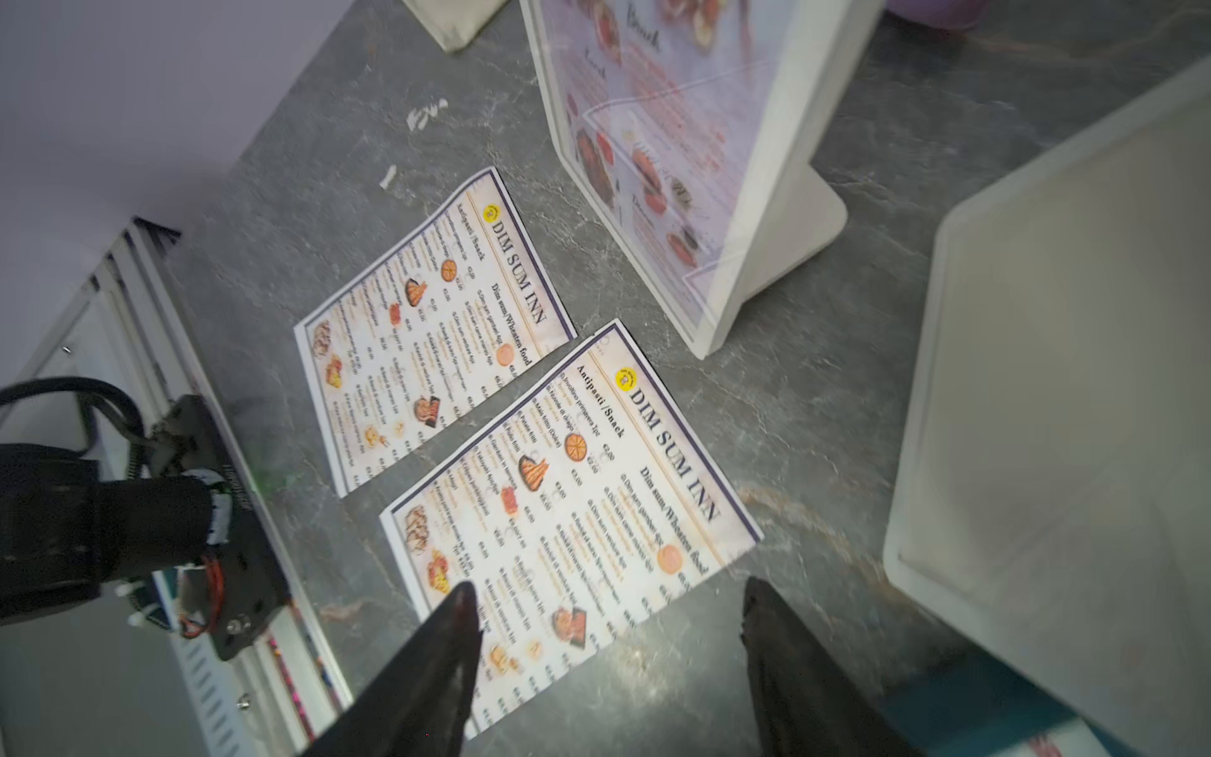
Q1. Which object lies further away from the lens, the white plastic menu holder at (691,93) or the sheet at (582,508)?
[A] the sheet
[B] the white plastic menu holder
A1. [A]

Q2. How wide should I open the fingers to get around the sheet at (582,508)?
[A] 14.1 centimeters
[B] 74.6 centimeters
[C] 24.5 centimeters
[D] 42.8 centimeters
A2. [A]

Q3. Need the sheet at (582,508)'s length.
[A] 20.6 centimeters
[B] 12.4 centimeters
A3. [A]

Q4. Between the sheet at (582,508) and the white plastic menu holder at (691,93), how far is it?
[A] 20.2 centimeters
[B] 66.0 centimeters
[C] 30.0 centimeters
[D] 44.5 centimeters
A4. [A]

